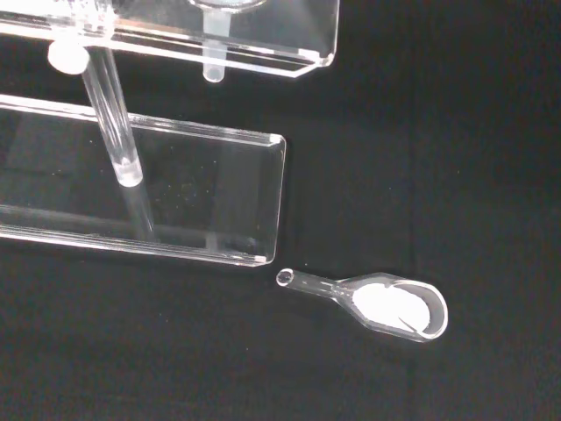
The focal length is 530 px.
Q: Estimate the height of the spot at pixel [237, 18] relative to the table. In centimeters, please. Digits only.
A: 18.6
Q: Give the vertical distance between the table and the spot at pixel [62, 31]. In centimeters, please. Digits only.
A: 17.7
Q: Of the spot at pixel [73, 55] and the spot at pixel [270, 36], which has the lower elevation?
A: spot at pixel [73, 55]
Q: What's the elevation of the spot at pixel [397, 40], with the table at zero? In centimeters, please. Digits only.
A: 0.0
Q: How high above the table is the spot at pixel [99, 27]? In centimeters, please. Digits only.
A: 18.2
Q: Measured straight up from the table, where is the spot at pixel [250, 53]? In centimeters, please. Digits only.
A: 18.3
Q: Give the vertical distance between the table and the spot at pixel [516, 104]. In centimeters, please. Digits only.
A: 0.0
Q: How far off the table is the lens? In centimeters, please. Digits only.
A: 32.7
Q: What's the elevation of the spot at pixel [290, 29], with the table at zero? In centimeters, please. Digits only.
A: 18.5
